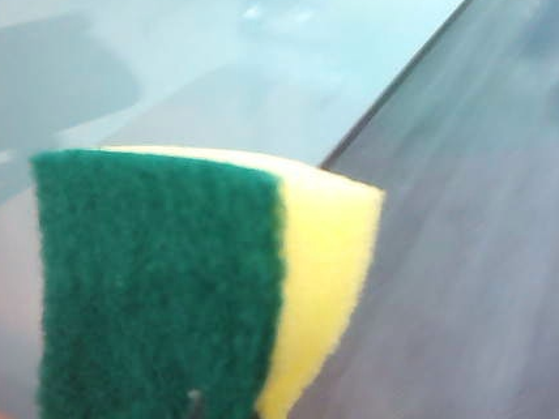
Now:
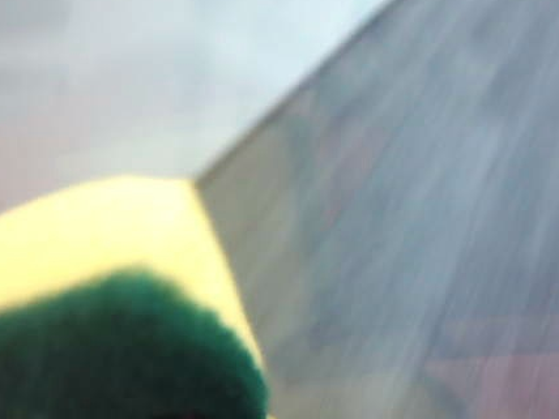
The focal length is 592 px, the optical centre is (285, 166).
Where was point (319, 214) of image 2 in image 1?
[402, 235]
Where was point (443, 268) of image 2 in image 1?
[539, 268]
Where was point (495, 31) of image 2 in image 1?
[553, 38]
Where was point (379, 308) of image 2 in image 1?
[478, 315]
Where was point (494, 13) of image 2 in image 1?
[548, 22]
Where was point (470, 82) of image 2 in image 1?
[536, 89]
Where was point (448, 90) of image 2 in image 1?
[514, 100]
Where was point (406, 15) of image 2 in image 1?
[458, 39]
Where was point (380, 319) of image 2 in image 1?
[481, 325]
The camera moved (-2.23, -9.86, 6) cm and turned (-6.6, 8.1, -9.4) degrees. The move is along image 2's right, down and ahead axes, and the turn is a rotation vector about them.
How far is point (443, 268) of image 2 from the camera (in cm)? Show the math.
In image 1: (539, 268)
Lens distortion: small
Without the rotation = (539, 268) rotated by (6.6, -8.1, 9.4) degrees = (429, 227)
Disparity in y = 227 - 268 = -41 px
Pixels from centre = 227 - 166 = 61 px
Depth = (focal length * move down - pixels from centre * move ahead) / disparity = (592 * (-9.86) - 61 * 6) / (-41) = (-5837.12 - 366) / (-41) = -6203.12 / (-41) = 151.3 cm
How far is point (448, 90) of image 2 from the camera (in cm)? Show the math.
In image 1: (514, 100)
Lens distortion: small
Without the rotation = (514, 100) rotated by (6.6, -8.1, 9.4) degrees = (438, 65)
Disparity in y = 65 - 90 = -25 px
Pixels from centre = 65 - 166 = -101 px
Depth = (focal length * move down - pixels from centre * move ahead) / disparity = (592 * (-9.86) - (-101) * 6) / (-25) = (-5837.12 - (-606)) / (-25) = -5231.12 / (-25) = 209.2 cm
